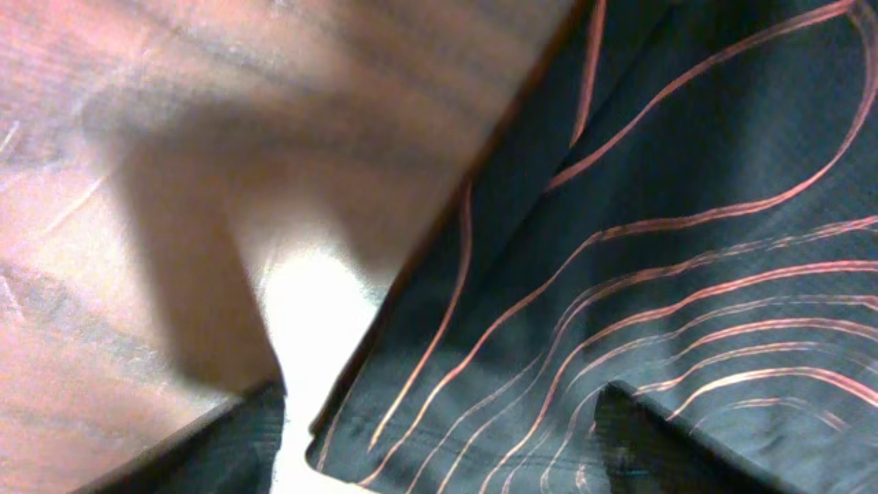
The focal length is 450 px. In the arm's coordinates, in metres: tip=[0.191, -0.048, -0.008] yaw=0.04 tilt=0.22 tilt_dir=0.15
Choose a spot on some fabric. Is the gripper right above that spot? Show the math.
Fabric: pixel (650, 260)
Going straight down, the gripper lands at: (432, 385)
Gap right in the picture ~ 0.050 m
Gap up in the picture ~ 0.027 m
Picture right, in the arm's axes = (cos(yaw), sin(yaw)) = (cos(0.04), sin(0.04)) = (0.999, 0.040)
Picture up, in the arm's axes = (-sin(yaw), cos(yaw)) = (-0.040, 0.999)
Move = gap right * picture right + gap up * picture up = 0.050 * (0.999, 0.040) + 0.027 * (-0.040, 0.999) = (0.049, 0.029) m
Target = tip + move = (0.191, -0.048) + (0.049, 0.029) = (0.240, -0.019) m
Distance to move = sqrt(0.049**2 + 0.029**2) = 0.057 m
Lined up (within 0.02 m)? 0.057 >= 0.02, so no
